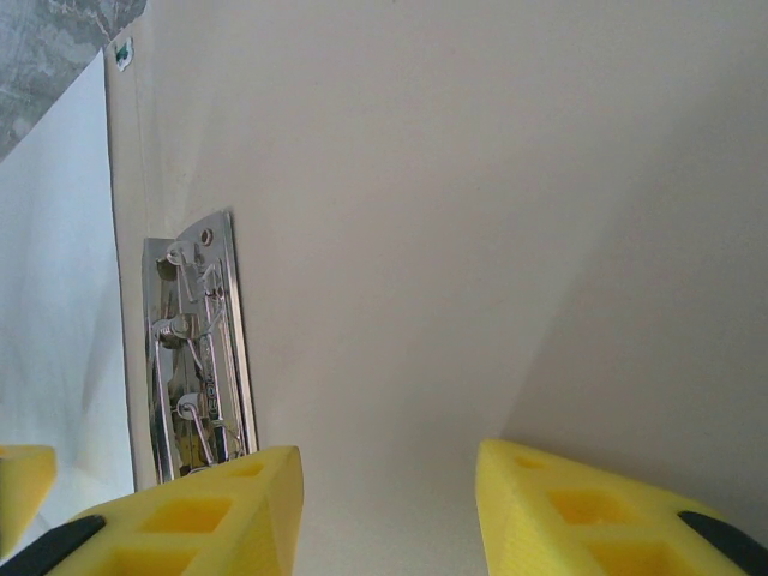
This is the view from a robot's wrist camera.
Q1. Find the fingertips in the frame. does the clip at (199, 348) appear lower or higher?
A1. Higher.

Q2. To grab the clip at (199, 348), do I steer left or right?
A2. Left.

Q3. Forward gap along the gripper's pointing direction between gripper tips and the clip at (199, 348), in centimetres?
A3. Approximately 5.7 centimetres.

